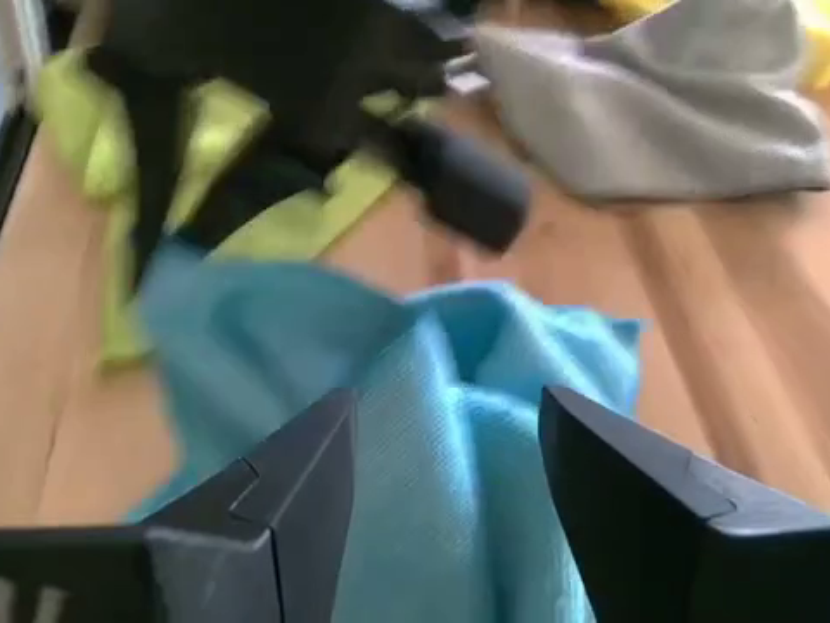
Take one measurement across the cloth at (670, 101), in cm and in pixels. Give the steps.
True size ≈ 16.3 cm
Opposite edges: (502, 117), (793, 91)
Size in pixels = sqrt((793 - 502)^2 + (117 - 91)^2) = 292 px
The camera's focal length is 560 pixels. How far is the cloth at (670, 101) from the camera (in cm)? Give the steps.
Distance from the camera = focal length * true size / size in pixels = 560 * 16.3 / 292 = 31.3 cm
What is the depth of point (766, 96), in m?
0.309
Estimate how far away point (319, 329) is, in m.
0.187
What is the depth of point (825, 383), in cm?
24.8
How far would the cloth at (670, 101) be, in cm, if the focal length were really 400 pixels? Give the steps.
Distance from the camera = focal length * true size / size in pixels = 400 * 16.3 / 292 = 22.3 cm
